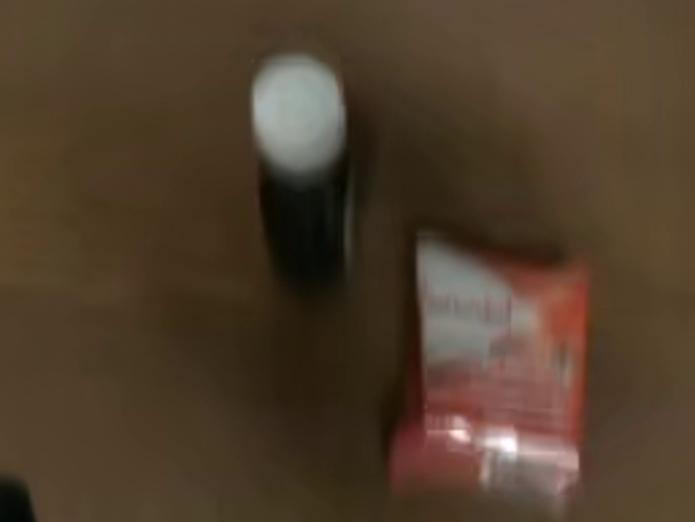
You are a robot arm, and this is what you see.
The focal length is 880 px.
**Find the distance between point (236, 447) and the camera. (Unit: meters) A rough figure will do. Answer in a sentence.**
Point (236, 447) has a depth from the camera of 0.36 meters.

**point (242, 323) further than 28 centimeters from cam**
yep

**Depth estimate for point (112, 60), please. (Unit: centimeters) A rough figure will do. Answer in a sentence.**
The distance between the lens and point (112, 60) is 43 centimeters.

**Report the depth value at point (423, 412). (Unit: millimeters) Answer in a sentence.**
From where the picture was taken, point (423, 412) is about 325 millimeters away.

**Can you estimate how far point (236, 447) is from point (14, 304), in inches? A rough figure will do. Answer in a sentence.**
In the real scene, point (14, 304) and point (236, 447) are separated by 4 inches, point to point.

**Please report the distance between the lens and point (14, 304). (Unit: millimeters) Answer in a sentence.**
The depth of point (14, 304) is 382 millimeters.

